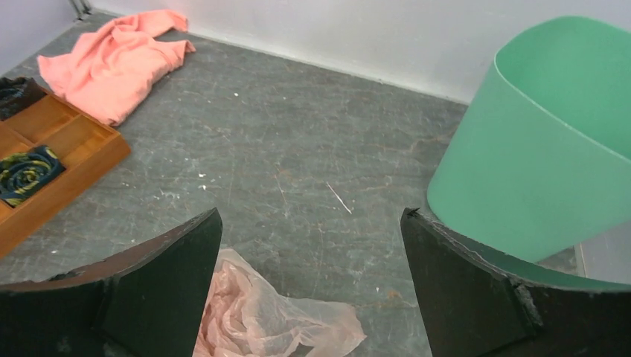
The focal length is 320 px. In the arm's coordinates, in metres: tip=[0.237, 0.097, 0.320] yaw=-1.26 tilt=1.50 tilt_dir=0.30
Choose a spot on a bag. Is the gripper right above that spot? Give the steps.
Bag: at (260, 312)
Where the gripper would land: (304, 317)
Offset right in the picture ≈ -0.046 m
Offset up in the picture ≈ 0.006 m
Picture right, in the arm's axes = (cos(yaw), sin(yaw)) = (cos(-1.26), sin(-1.26)) = (0.306, -0.952)
Picture up, in the arm's axes = (-sin(yaw), cos(yaw)) = (0.952, 0.306)
Move = offset right * picture right + offset up * picture up = -0.046 * (0.306, -0.952) + 0.006 * (0.952, 0.306) = (-0.008, 0.046) m
New position = tip + move = (0.237, 0.097) + (-0.008, 0.046) = (0.229, 0.143) m
Length of the move = sqrt((-0.008)^2 + 0.046^2) = 0.047 m
Lined up (within 0.02 m)? 0.047 >= 0.02, so no
